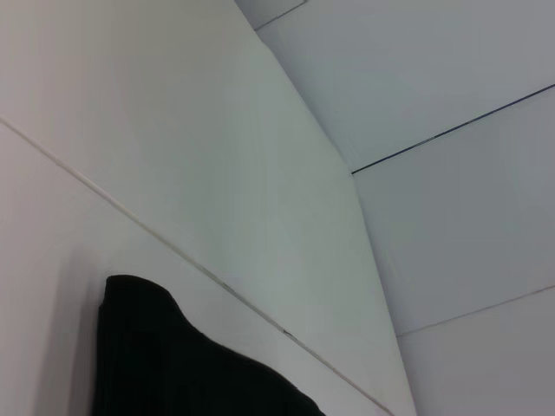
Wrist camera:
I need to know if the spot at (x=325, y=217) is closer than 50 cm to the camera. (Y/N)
N
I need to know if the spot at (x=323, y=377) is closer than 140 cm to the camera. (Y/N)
Y
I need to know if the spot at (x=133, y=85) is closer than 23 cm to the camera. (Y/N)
N
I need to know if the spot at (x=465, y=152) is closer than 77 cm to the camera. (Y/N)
N
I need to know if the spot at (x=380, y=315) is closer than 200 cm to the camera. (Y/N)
Y
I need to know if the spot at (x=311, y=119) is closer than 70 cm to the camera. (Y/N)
N
